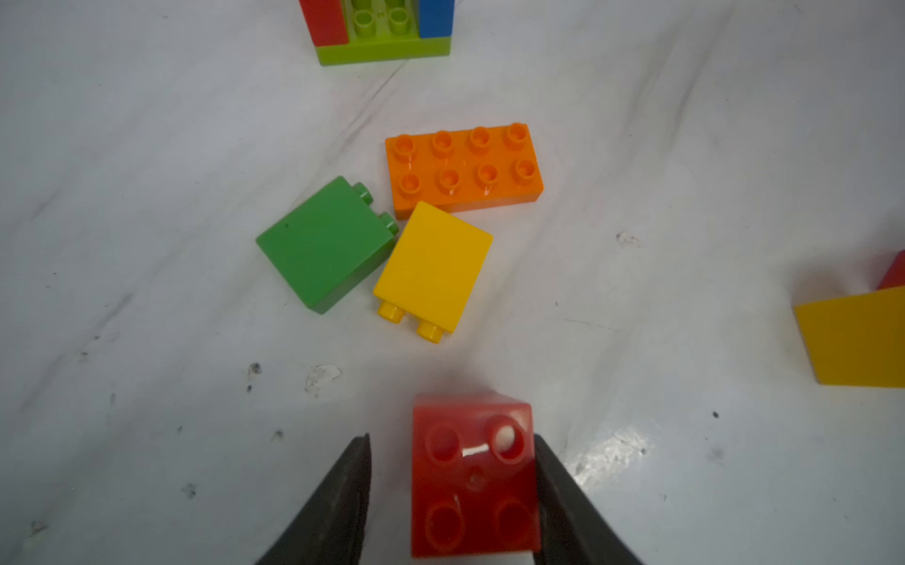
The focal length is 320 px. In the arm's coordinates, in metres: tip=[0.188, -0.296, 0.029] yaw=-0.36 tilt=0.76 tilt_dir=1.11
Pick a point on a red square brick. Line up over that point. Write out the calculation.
Red square brick: pixel (473, 479)
Spot straight below the gripper: (448, 454)
Error right in the picture ~ 0.004 m
Error up in the picture ~ -0.002 m
Picture right, in the arm's axes = (cos(yaw), sin(yaw)) = (cos(-0.36), sin(-0.36)) = (0.936, -0.352)
Picture up, in the arm's axes = (-sin(yaw), cos(yaw)) = (0.352, 0.936)
Move = error right * picture right + error up * picture up = 0.004 * (0.936, -0.352) + (-0.002) * (0.352, 0.936) = (0.003, -0.003) m
Target = tip + move = (0.188, -0.296) + (0.003, -0.003) = (0.191, -0.299) m
Length of the move = sqrt(0.003**2 + (-0.003)**2) = 0.004 m
Lined up before moving (within 0.02 m)? 0.004 < 0.02, so yes
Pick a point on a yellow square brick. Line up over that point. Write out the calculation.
Yellow square brick: pixel (434, 266)
Spot straight below the gripper: (448, 454)
Error right in the picture ~ -0.005 m
Error up in the picture ~ 0.057 m
Picture right, in the arm's axes = (cos(yaw), sin(yaw)) = (cos(-0.36), sin(-0.36)) = (0.936, -0.352)
Picture up, in the arm's axes = (-sin(yaw), cos(yaw)) = (0.352, 0.936)
Move = error right * picture right + error up * picture up = -0.005 * (0.936, -0.352) + 0.057 * (0.352, 0.936) = (0.015, 0.055) m
Target = tip + move = (0.188, -0.296) + (0.015, 0.055) = (0.203, -0.241) m
Length of the move = sqrt(0.015**2 + 0.055**2) = 0.057 m
Lined up before moving (within 0.02 m)? 0.057 >= 0.02, so no
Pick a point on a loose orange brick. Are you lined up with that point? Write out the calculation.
Loose orange brick: pixel (465, 166)
Spot straight below the gripper: (448, 454)
Error right in the picture ~ 0.008 m
Error up in the picture ~ 0.099 m
Picture right, in the arm's axes = (cos(yaw), sin(yaw)) = (cos(-0.36), sin(-0.36)) = (0.936, -0.352)
Picture up, in the arm's axes = (-sin(yaw), cos(yaw)) = (0.352, 0.936)
Move = error right * picture right + error up * picture up = 0.008 * (0.936, -0.352) + 0.099 * (0.352, 0.936) = (0.042, 0.090) m
Target = tip + move = (0.188, -0.296) + (0.042, 0.090) = (0.230, -0.206) m
Length of the move = sqrt(0.042**2 + 0.090**2) = 0.099 m
Lined up (within 0.02 m)? 0.099 >= 0.02, so no
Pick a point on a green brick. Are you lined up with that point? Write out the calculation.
Green brick: pixel (325, 245)
Spot straight below the gripper: (448, 454)
Error right in the picture ~ -0.044 m
Error up in the picture ~ 0.063 m
Picture right, in the arm's axes = (cos(yaw), sin(yaw)) = (cos(-0.36), sin(-0.36)) = (0.936, -0.352)
Picture up, in the arm's axes = (-sin(yaw), cos(yaw)) = (0.352, 0.936)
Move = error right * picture right + error up * picture up = -0.044 * (0.936, -0.352) + 0.063 * (0.352, 0.936) = (-0.019, 0.074) m
Target = tip + move = (0.188, -0.296) + (-0.019, 0.074) = (0.169, -0.222) m
Length of the move = sqrt((-0.019)**2 + 0.074**2) = 0.076 m
Lined up (within 0.02 m)? 0.076 >= 0.02, so no
